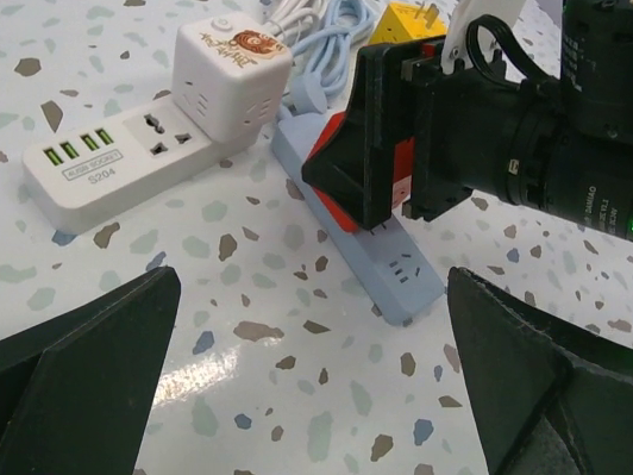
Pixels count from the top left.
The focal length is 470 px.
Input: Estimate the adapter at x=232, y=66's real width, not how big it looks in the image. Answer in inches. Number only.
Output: 3.4
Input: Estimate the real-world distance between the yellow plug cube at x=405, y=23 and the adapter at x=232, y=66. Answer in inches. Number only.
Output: 9.2
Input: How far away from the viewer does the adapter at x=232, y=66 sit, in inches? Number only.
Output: 10.7
